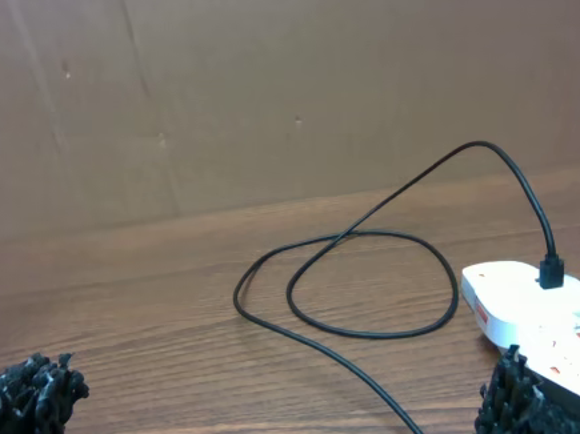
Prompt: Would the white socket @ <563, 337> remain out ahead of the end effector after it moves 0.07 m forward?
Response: yes

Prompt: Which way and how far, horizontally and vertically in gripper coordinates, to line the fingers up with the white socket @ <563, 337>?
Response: right by 7.2 in, then down by 4.4 in

